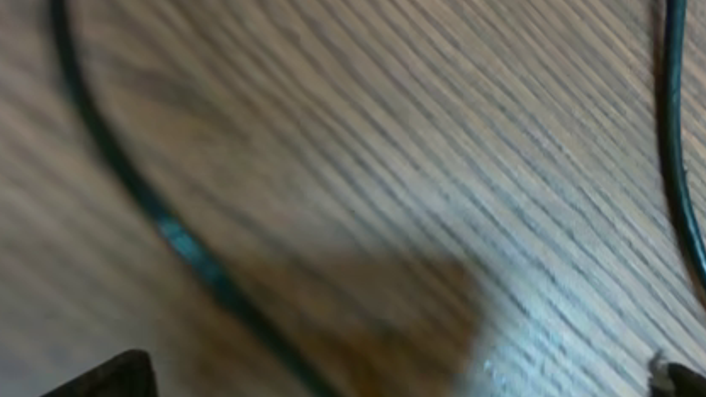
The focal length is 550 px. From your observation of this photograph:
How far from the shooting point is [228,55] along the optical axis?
13.2 centimetres

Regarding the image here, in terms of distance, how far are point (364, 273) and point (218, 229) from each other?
0.04 m

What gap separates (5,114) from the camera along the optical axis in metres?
0.13

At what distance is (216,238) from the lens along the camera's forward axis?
0.427 ft

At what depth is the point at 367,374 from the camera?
0.13 meters

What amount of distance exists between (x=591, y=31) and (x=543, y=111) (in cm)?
2.7

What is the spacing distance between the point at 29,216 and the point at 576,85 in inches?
5.28

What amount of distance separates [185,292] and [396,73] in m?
0.07

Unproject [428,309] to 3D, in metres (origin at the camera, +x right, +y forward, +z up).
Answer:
(0.019, 0.134, -0.027)

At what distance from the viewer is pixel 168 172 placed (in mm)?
130

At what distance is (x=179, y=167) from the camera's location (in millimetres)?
130

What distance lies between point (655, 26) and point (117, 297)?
0.504ft

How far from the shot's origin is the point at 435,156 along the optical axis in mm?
136

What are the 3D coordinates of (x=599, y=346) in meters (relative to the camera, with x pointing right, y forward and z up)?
(0.064, 0.138, -0.039)

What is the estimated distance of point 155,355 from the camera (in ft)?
0.42

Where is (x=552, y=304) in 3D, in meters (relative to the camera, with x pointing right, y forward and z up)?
(0.051, 0.137, -0.027)

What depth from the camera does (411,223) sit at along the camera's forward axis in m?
0.14

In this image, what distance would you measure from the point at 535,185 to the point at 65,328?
11.4 centimetres
